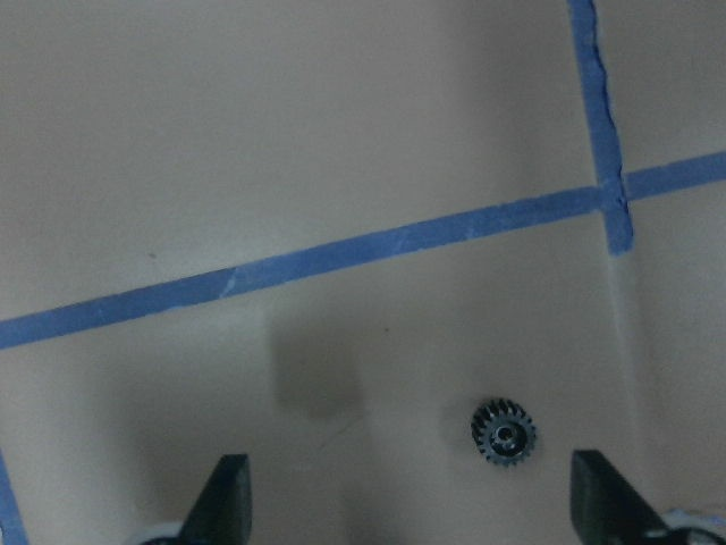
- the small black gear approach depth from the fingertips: 0.031 m
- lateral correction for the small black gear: Right
